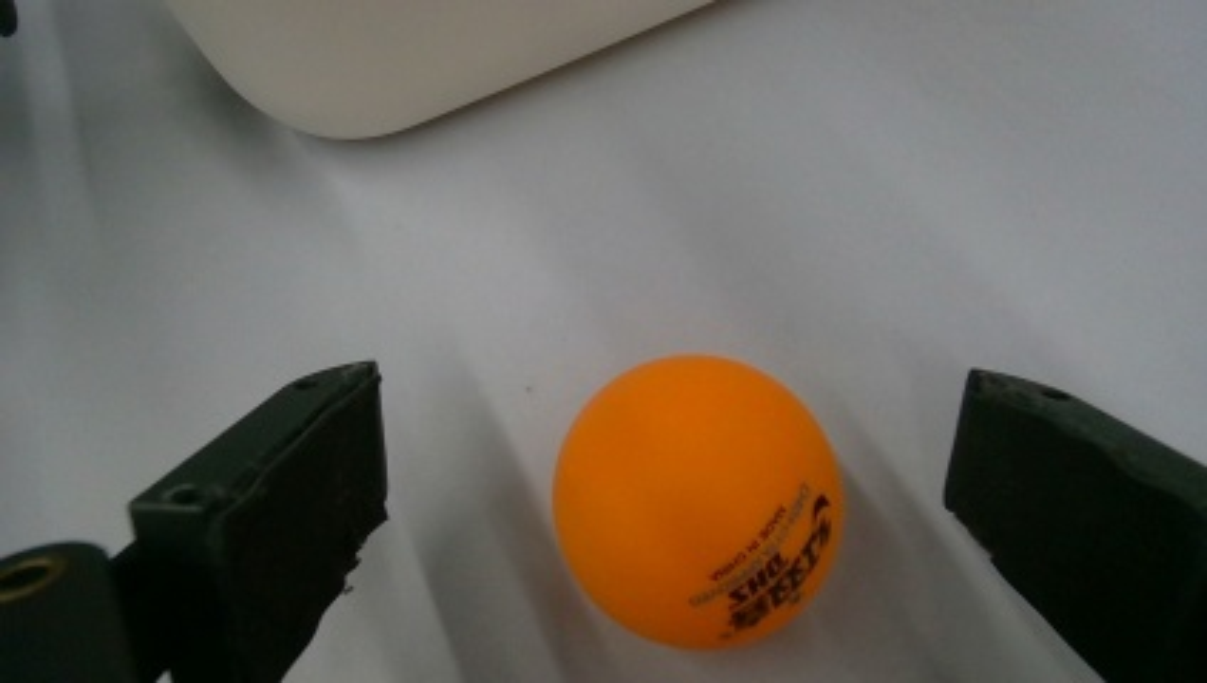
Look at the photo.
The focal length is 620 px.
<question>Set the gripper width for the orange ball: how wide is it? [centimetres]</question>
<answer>The orange ball: about 3.7 cm.</answer>
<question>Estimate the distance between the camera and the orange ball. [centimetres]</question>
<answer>Its depth is about 7.1 cm.</answer>
